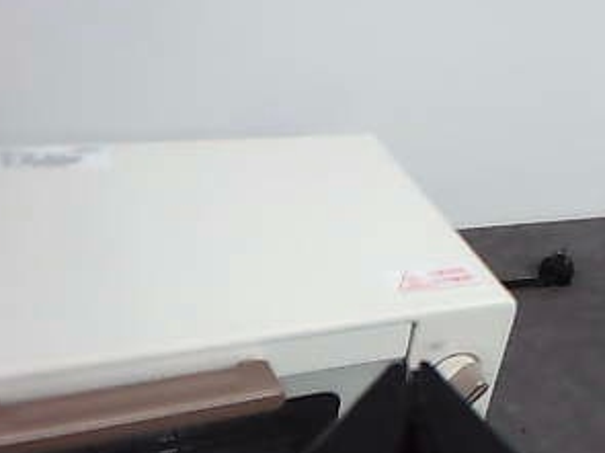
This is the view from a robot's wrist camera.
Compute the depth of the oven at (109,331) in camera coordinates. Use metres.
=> The camera is 0.438 m from the oven at (109,331).
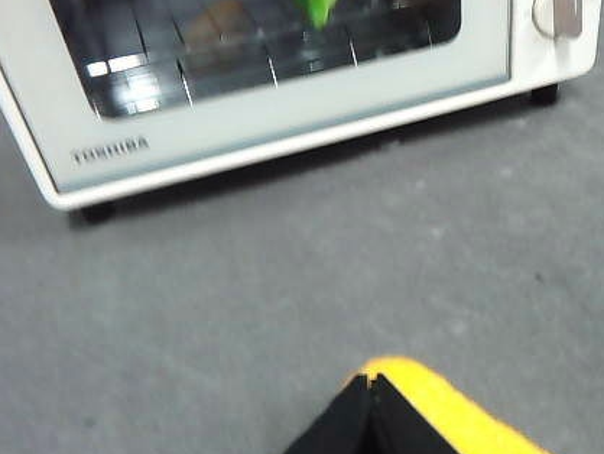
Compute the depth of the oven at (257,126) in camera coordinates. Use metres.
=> The camera is 0.406 m from the oven at (257,126).
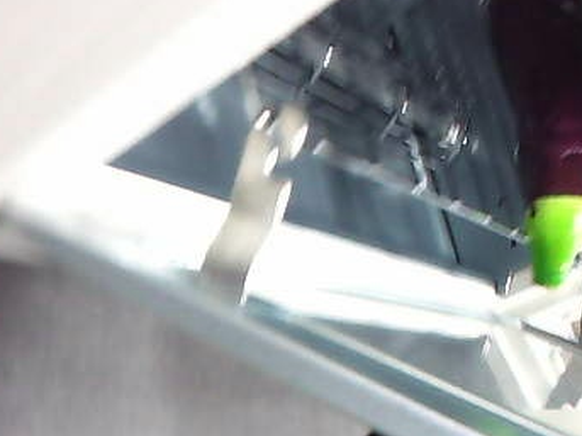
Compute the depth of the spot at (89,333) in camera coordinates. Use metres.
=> The camera is 0.260 m from the spot at (89,333).
